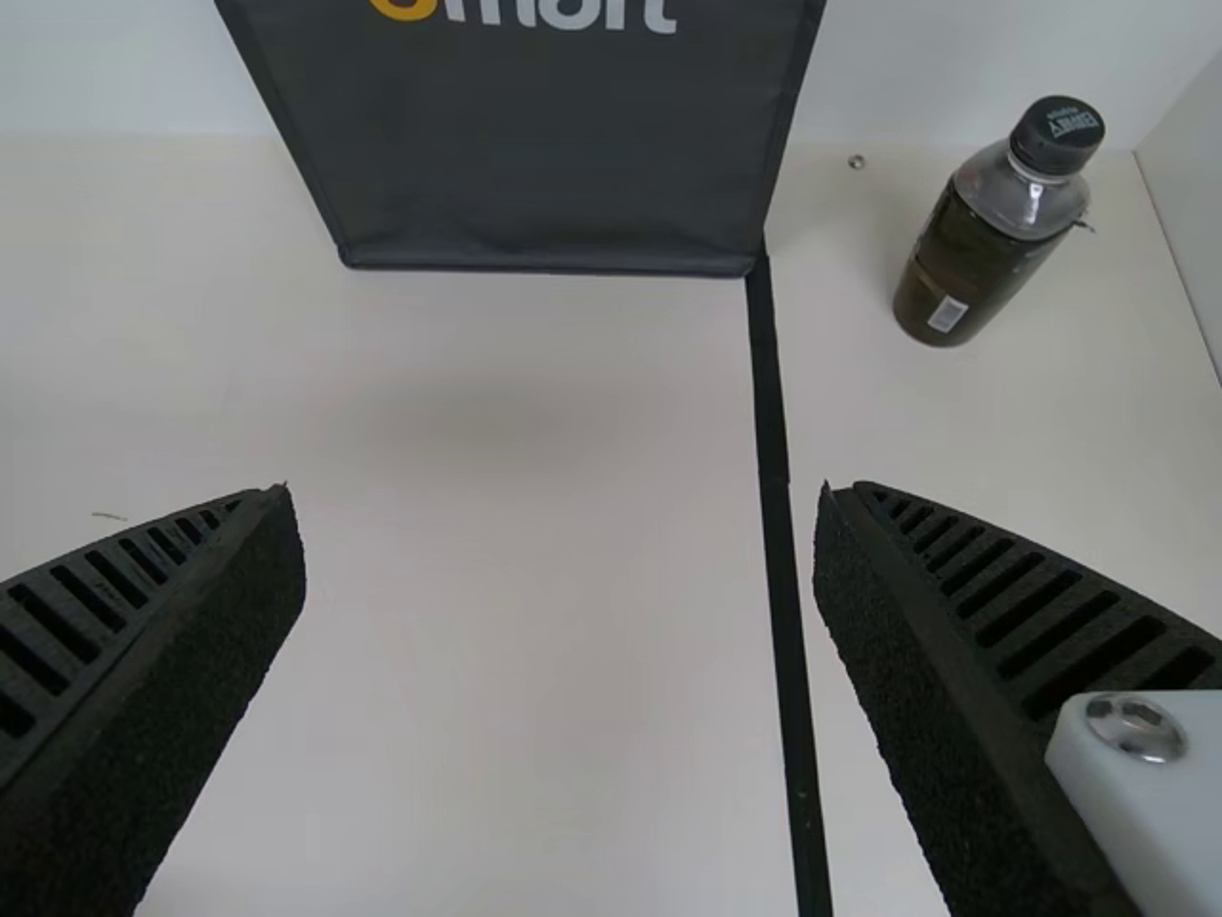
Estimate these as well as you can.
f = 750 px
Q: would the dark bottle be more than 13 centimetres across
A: No
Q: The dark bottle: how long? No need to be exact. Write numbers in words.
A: Seventeen centimetres
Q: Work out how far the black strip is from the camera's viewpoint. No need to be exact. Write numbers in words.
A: Forty-seven centimetres
